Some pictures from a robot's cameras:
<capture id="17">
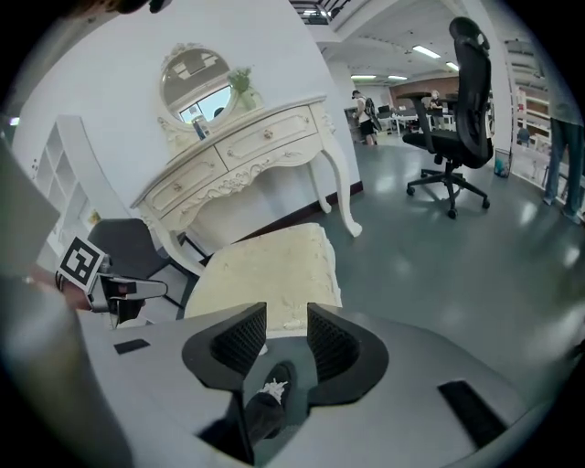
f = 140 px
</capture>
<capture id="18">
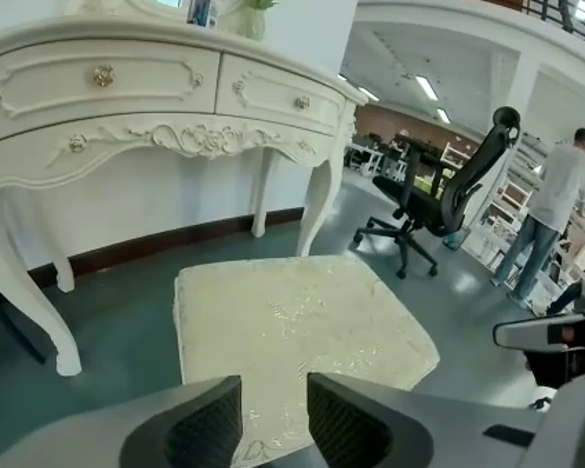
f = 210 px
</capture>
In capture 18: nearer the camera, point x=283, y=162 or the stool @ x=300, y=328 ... the stool @ x=300, y=328
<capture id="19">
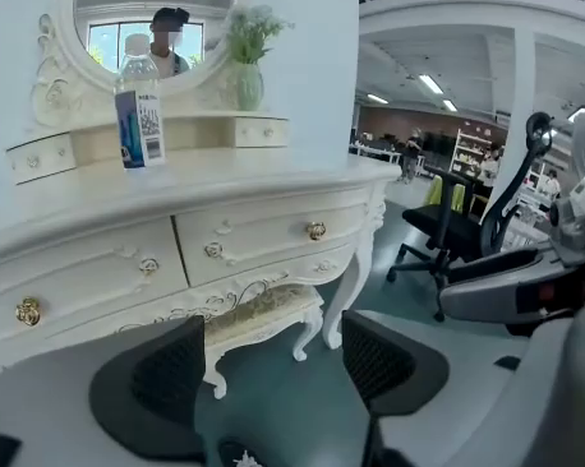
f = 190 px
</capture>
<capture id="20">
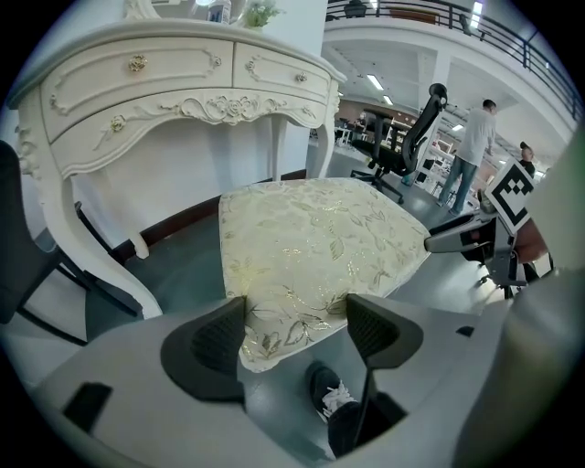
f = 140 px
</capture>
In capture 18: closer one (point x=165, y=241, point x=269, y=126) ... point x=269, y=126
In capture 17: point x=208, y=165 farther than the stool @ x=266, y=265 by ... 0.16 m
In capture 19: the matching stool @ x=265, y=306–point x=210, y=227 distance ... 0.30 m
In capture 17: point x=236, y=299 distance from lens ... 0.25 m
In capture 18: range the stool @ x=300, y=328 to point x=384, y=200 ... 2.97 m
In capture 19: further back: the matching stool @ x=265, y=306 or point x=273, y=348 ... point x=273, y=348
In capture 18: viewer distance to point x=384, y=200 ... 2.85 m
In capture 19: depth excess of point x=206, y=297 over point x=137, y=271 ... 0.08 m
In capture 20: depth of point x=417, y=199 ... 1.43 m
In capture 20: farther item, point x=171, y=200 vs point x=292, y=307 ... point x=171, y=200
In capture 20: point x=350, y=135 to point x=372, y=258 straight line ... 6.26 m
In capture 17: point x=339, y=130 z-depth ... 0.86 m
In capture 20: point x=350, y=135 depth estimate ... 4.53 m
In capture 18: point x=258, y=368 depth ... 0.17 m
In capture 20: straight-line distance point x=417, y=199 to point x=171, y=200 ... 2.43 m
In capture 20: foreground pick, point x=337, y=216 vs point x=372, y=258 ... point x=372, y=258
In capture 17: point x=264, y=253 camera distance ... 0.32 m
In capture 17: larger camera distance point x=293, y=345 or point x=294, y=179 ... point x=294, y=179
